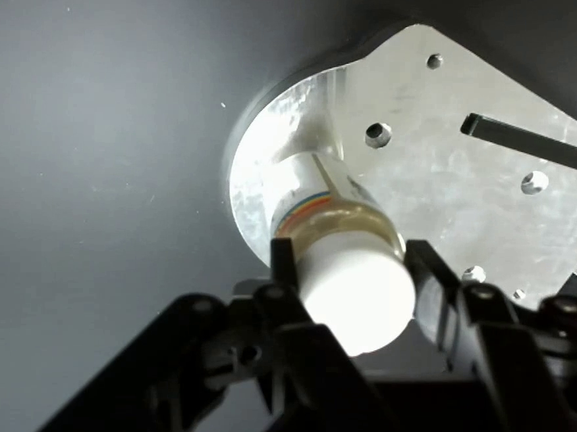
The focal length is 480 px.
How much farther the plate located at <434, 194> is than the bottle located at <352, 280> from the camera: 13.3 centimetres.
